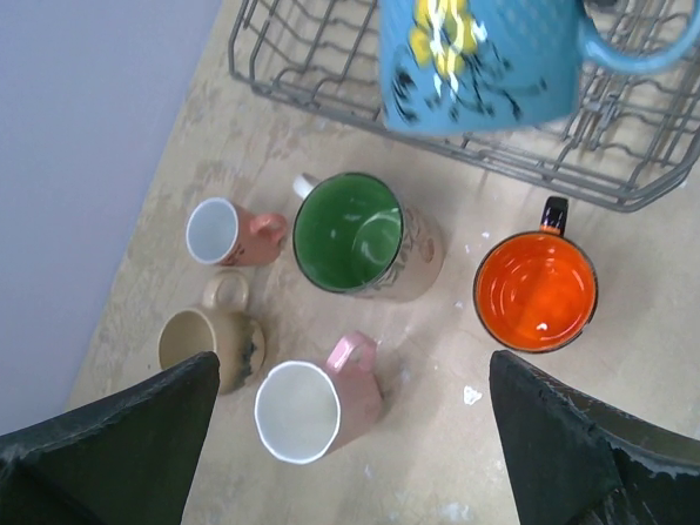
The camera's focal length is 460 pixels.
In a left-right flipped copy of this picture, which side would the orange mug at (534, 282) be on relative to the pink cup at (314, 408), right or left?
Left

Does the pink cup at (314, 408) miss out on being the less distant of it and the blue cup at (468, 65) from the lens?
Yes

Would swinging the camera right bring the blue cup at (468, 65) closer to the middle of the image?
Yes

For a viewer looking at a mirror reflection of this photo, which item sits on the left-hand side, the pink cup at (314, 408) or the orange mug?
The orange mug

